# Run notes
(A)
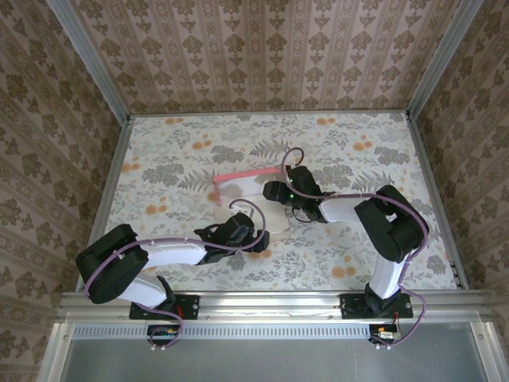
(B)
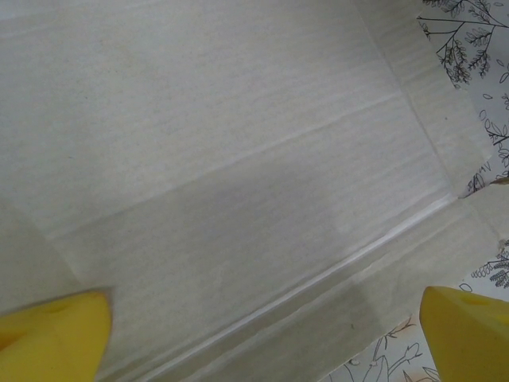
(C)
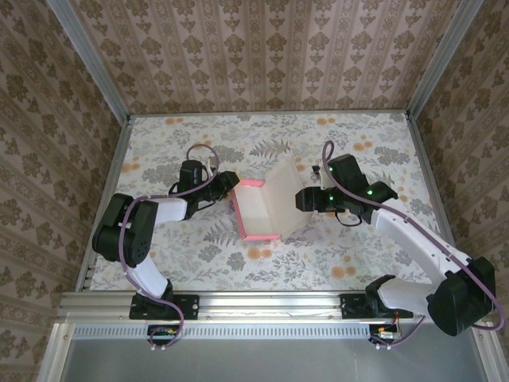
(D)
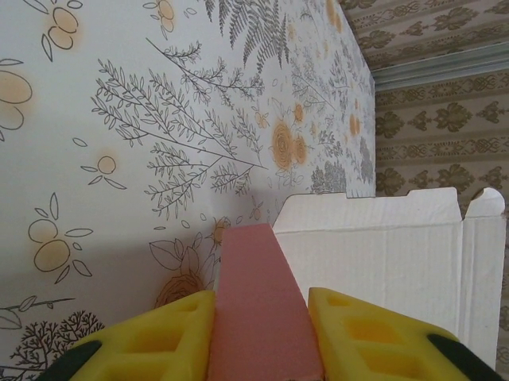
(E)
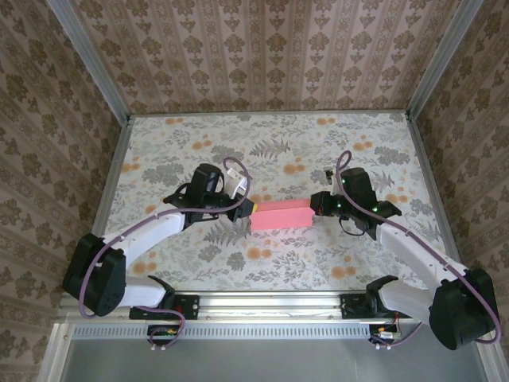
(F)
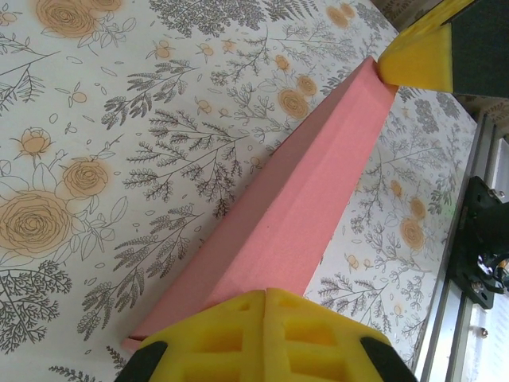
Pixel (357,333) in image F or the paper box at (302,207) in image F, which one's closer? pixel (357,333) in image F
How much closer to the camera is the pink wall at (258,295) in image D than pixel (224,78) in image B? 2.5 cm
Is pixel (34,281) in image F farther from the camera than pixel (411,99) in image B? yes
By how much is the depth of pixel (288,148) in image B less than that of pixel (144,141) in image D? 3.2 cm
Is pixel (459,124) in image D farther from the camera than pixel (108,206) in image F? yes
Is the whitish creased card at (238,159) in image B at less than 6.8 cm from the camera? no
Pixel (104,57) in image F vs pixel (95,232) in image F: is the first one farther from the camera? yes
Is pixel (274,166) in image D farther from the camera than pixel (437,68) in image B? yes
